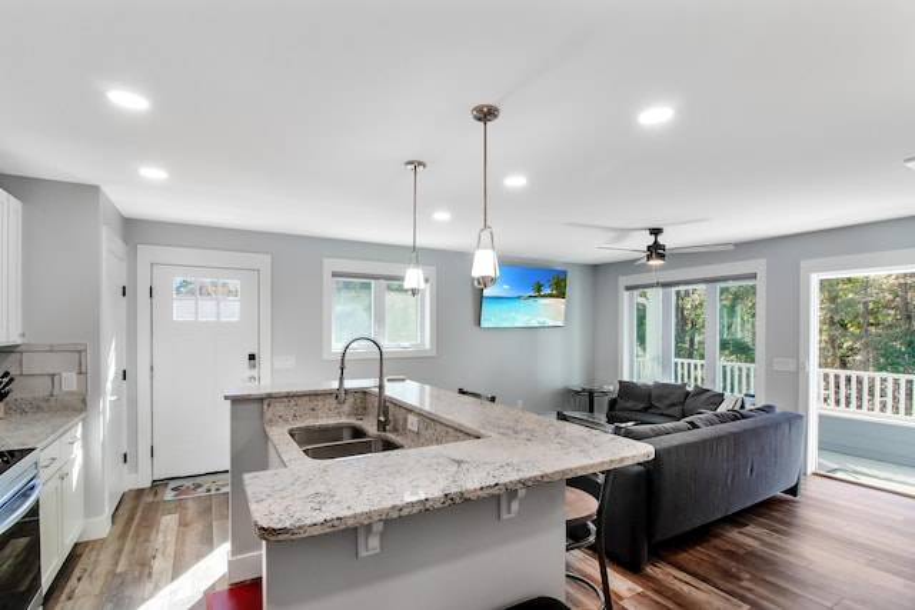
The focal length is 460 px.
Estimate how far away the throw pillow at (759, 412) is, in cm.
394.2
